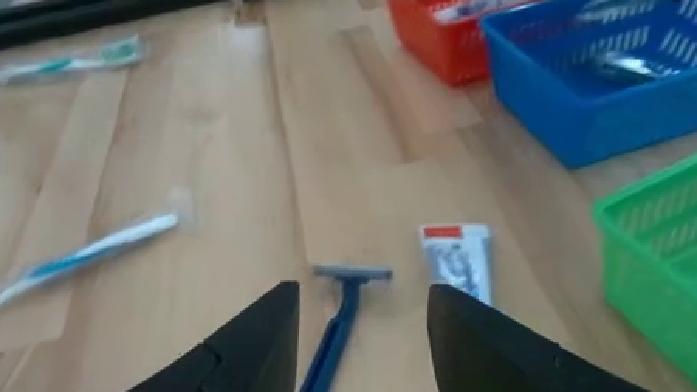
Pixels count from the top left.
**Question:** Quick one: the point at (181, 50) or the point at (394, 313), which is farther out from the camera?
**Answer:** the point at (181, 50)

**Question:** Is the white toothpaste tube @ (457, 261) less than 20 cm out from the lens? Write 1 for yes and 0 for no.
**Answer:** 0

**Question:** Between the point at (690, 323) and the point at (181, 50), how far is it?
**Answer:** 45.7 cm

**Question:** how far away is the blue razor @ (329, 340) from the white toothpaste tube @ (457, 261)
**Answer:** 7.5 cm

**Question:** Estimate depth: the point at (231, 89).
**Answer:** 42.3 cm

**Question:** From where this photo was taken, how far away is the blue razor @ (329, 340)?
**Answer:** 23.8 cm

